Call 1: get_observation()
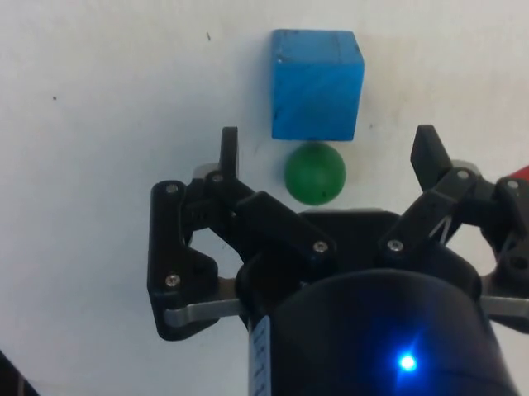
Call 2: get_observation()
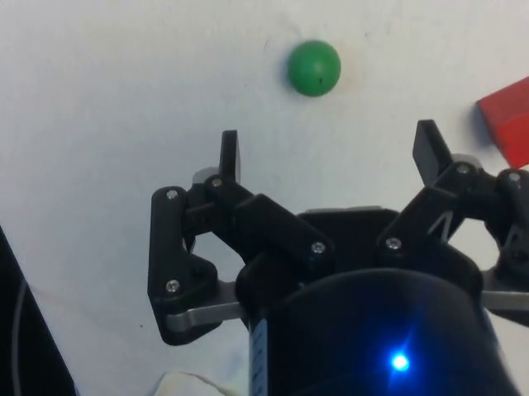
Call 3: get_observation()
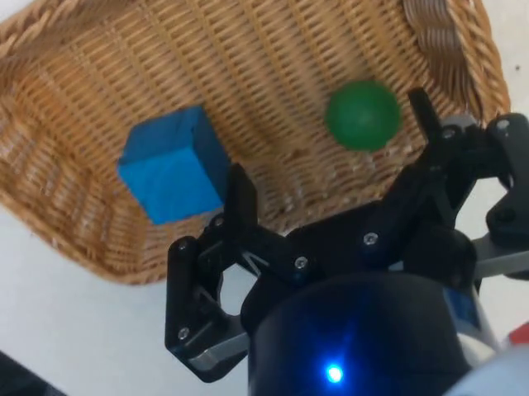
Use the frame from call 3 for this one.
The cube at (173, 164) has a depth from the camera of 11.5 inches.
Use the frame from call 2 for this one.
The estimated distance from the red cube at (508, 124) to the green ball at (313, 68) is 6.3 inches.
